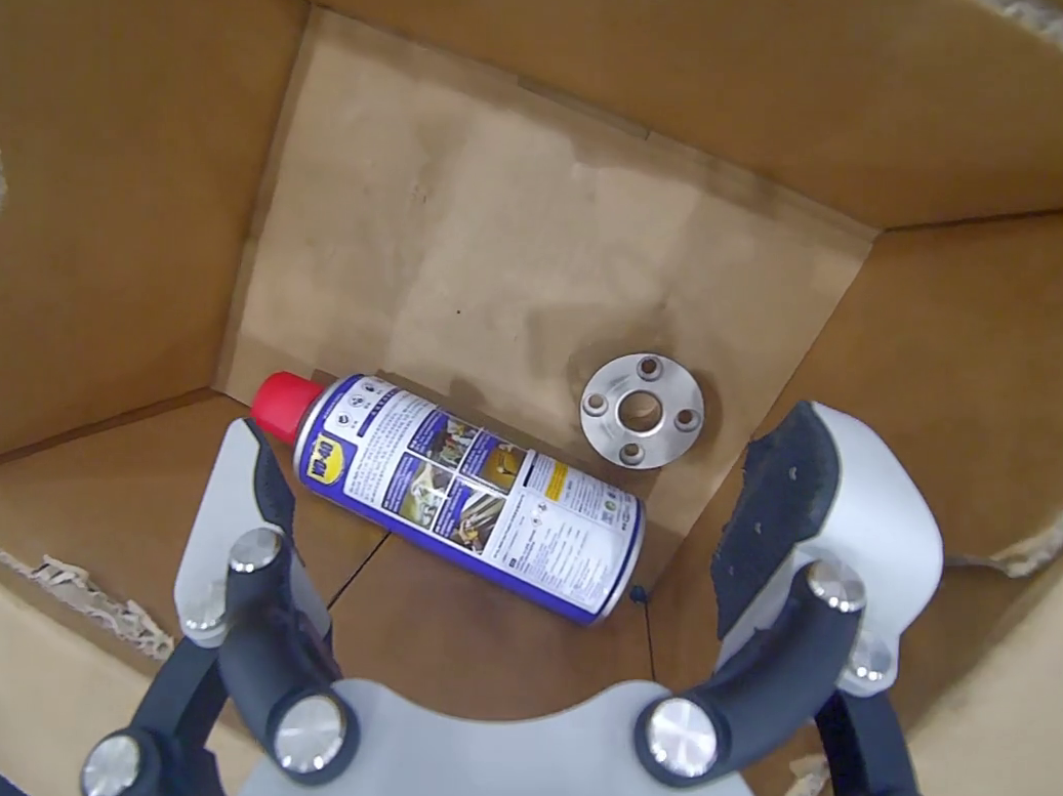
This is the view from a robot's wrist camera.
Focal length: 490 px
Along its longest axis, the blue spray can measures 192 millimetres.
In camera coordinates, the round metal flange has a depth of 242 millimetres.
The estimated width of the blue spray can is 59 millimetres.
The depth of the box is 236 millimetres.
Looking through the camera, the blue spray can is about 212 millimetres away.
